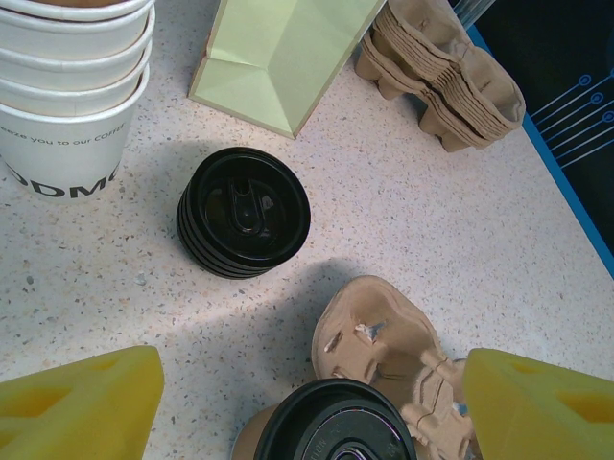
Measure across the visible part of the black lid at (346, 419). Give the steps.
Actual size: about 6.7 cm
Endpoints: (270, 419), (401, 419)
Size in pixels = 401 - 270 = 131 px
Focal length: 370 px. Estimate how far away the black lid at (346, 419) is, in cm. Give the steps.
Depth = focal length * actual size / size in pixels = 370 * 6.7 / 131 = 18.9 cm
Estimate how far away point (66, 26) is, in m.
0.129
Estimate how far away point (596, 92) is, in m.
0.604
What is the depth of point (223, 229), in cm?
25.9
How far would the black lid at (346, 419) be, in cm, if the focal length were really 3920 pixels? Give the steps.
Depth = focal length * actual size / size in pixels = 3920 * 6.7 / 131 = 200.5 cm
